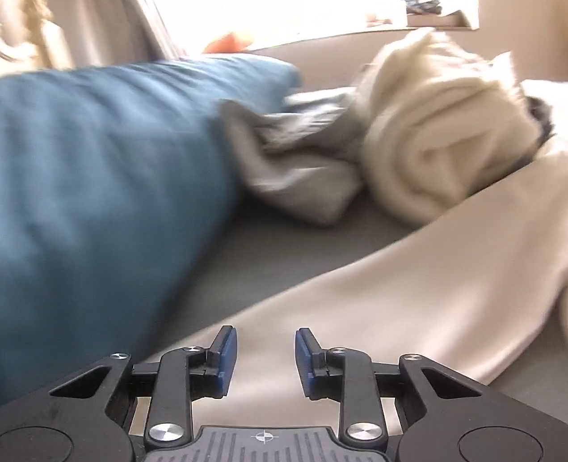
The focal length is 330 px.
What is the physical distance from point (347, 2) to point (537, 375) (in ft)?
6.529

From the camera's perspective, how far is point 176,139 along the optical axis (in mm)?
310

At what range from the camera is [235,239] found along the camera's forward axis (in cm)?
35.4

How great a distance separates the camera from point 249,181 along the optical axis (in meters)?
0.347

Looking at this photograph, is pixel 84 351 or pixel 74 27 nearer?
pixel 84 351

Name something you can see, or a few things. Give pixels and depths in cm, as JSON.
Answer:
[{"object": "grey bed sheet", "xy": [274, 248], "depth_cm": 33.0}, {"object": "teal pillow", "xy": [63, 177], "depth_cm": 19.8}, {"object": "cream garment", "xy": [420, 275], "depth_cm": 24.6}]

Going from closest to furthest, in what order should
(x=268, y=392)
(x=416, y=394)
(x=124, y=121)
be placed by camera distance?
(x=416, y=394) < (x=268, y=392) < (x=124, y=121)

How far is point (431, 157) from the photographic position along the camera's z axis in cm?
30.1

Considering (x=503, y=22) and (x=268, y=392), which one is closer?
(x=268, y=392)

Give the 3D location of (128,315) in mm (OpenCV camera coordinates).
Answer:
(-112, 59, 218)

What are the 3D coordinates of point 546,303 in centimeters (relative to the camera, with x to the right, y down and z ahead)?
(20.6, 5.1, 19.8)

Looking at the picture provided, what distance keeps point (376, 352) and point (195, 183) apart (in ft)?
0.712

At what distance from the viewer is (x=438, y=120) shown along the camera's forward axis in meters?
0.305

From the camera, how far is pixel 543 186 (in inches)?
12.11

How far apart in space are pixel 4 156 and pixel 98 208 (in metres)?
0.085

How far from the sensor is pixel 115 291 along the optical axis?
207 millimetres

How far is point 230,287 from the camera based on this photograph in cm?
29.6

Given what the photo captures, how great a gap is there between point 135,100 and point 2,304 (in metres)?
0.275
